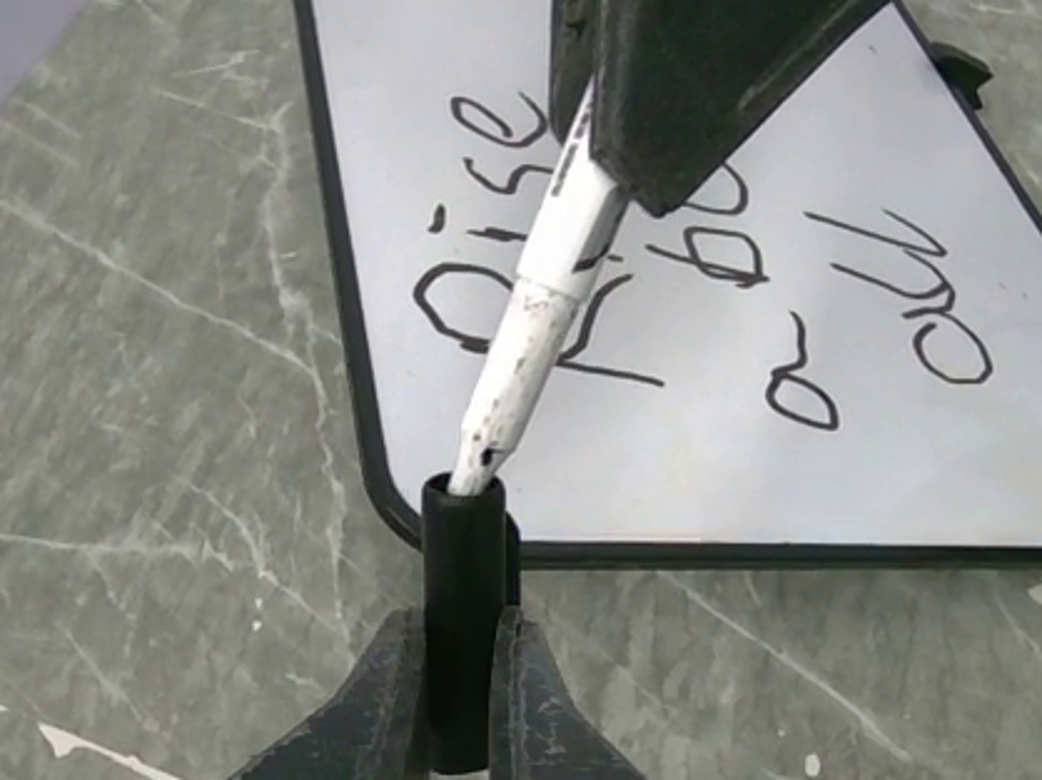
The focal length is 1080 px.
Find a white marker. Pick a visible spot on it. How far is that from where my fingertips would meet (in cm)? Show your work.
Where the fingertips would meet: pixel (474, 641), depth ≈ 14.9 cm
White marker: pixel (584, 203), depth ≈ 12.7 cm
Forward = object depth - fingertip depth = 12.7 - 14.9 = -2.2 cm
Right of the fingertips ≈ 1.4 cm
Down from the fingertips ≈ -5.4 cm
Total distance = sqrt(forward^2 + right^2 + down^2) = sqrt((-2.2)^2 + 1.4^2 + (-5.4)^2) = 6.0 cm
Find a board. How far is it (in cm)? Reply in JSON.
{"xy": [848, 390], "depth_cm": 32.8}
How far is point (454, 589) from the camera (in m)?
0.139
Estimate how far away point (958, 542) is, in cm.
30.5
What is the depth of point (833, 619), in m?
0.402
